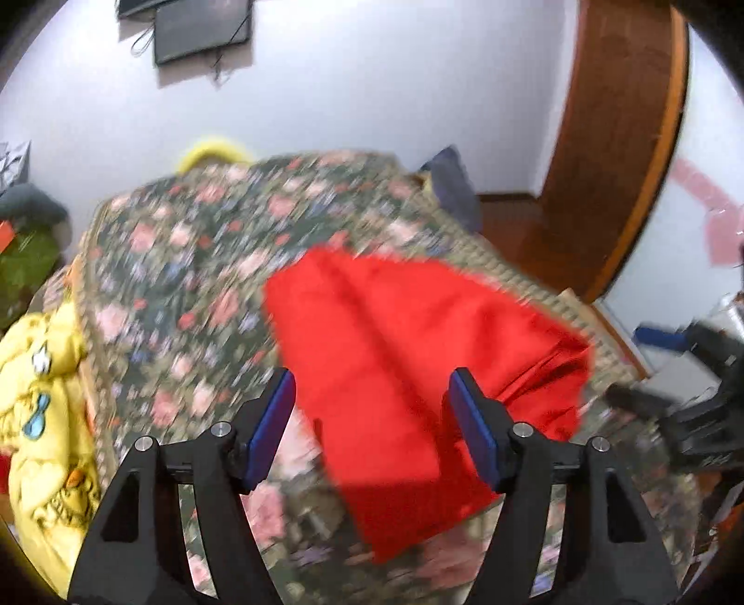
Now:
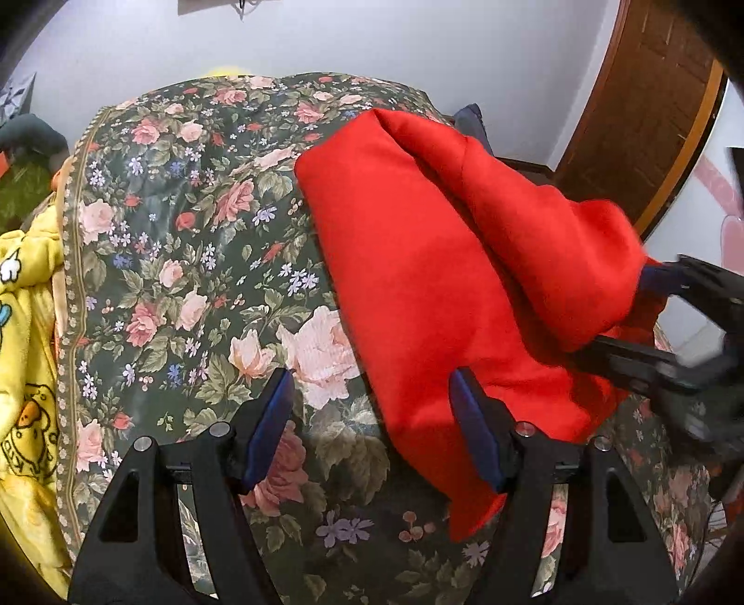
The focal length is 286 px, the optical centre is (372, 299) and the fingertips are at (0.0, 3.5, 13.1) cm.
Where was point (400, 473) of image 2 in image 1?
[348, 520]
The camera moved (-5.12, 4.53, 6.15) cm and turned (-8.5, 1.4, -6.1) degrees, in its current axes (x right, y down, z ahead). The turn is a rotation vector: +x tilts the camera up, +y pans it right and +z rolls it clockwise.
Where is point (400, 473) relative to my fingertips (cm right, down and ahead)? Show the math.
Same point in image 1: (348, 520)
Lens distortion: too large to triangulate
Depth ≈ 12.3 cm
Right of the camera ≈ 1.4 cm
Down from the camera ≈ 8.7 cm
Offset = (right, down, depth) - fingertips = (1.4, 8.7, 12.3) - (0.0, 3.5, 13.1) = (1.4, 5.2, -0.8) cm
If I closed now, would that point be between the fingertips? no
